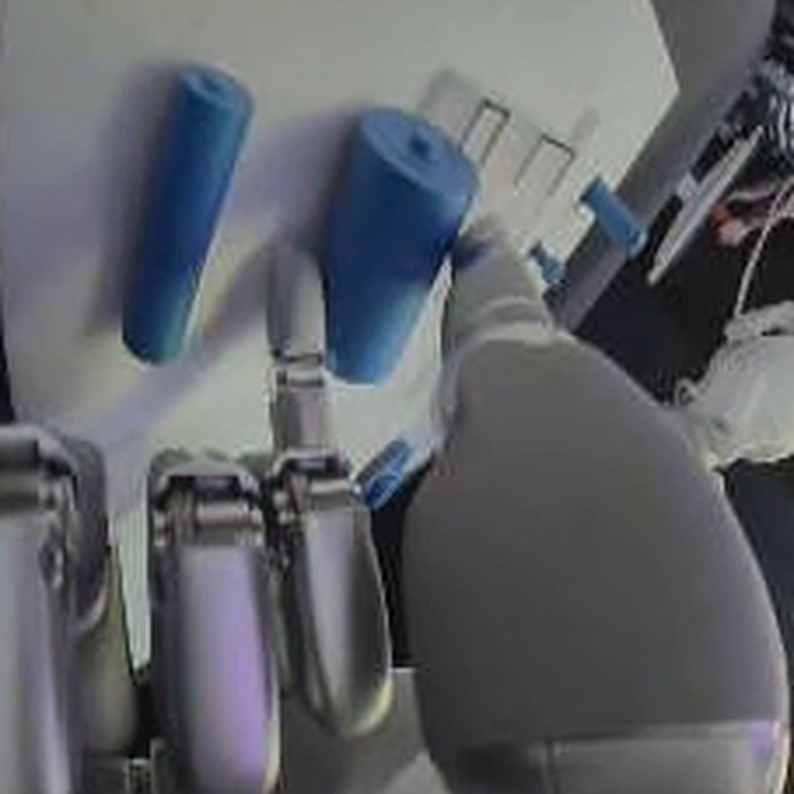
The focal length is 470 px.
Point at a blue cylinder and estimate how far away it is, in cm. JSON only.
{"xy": [201, 141], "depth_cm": 7.0}
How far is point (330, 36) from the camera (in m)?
0.089
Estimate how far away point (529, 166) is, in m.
0.152
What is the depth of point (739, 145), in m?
1.230
